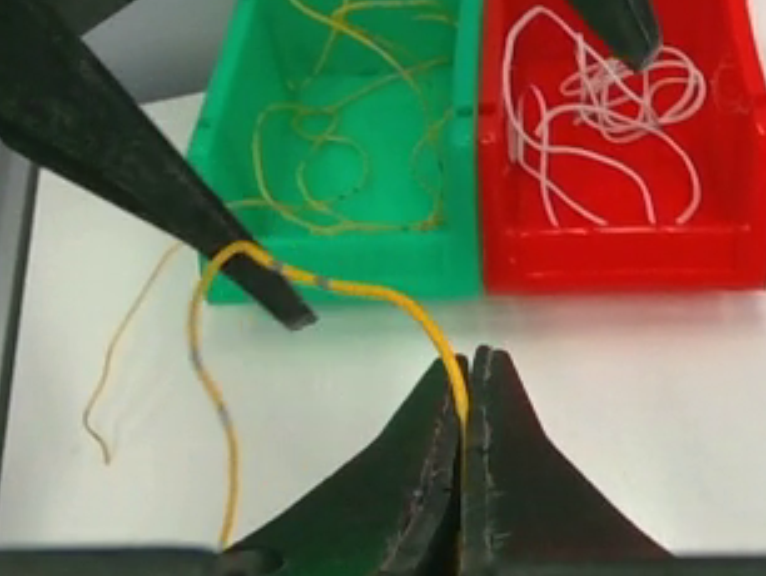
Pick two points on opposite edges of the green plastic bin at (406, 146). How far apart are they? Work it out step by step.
Real span: about 11.8 cm
Opposite edges: (201, 119), (474, 121)
Apparent span = sqrt((474 - 201)^2 + (121 - 119)^2) = 273 px
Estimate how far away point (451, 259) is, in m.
0.413
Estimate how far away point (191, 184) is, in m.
0.165
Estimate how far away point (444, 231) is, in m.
0.415
